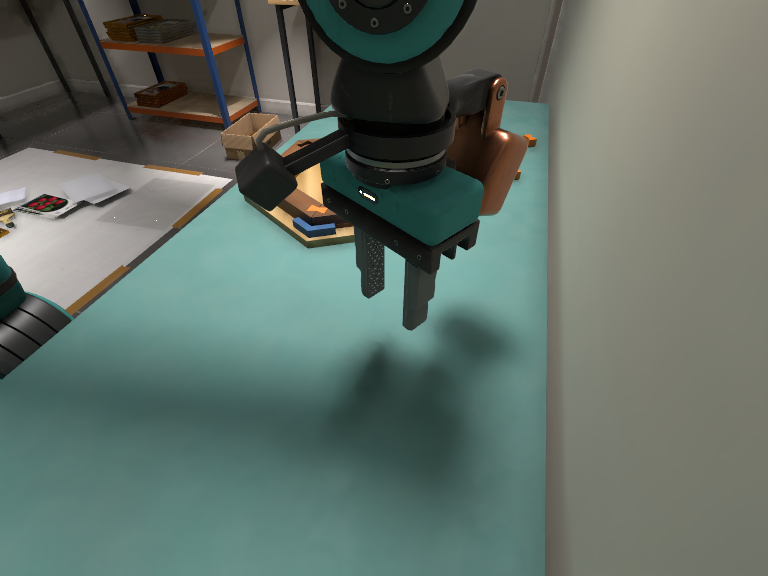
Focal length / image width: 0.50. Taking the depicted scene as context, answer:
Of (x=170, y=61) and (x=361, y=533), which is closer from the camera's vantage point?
(x=361, y=533)

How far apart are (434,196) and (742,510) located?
17.7cm

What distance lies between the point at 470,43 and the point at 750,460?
2.852 meters

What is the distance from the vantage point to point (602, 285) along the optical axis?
0.979ft

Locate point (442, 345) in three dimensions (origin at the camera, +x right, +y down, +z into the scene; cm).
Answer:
(5.8, 5.7, 39.3)

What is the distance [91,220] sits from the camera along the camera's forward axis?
79.41 inches

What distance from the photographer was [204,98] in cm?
311.6

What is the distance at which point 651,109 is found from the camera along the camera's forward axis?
27.1 centimetres

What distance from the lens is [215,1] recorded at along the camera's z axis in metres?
2.748

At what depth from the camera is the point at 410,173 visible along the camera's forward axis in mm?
226

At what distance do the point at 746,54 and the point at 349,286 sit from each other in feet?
1.185

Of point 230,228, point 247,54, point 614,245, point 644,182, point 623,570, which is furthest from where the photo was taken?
point 247,54

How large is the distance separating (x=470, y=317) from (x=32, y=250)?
2.232 meters

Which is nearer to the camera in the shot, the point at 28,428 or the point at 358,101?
the point at 358,101

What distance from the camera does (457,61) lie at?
100.37 inches

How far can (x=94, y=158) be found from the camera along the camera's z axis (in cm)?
255.1

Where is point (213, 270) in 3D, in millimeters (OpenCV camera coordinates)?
(-206, -21, 480)

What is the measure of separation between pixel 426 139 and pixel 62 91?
4.756 m

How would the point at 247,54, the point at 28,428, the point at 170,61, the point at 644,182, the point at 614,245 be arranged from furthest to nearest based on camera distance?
the point at 170,61, the point at 247,54, the point at 28,428, the point at 614,245, the point at 644,182

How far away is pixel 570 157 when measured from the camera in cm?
55.2

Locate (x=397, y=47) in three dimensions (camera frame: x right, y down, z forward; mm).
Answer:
(6, -105, 174)

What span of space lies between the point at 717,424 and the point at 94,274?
207.8cm

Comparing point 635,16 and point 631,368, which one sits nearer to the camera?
point 631,368
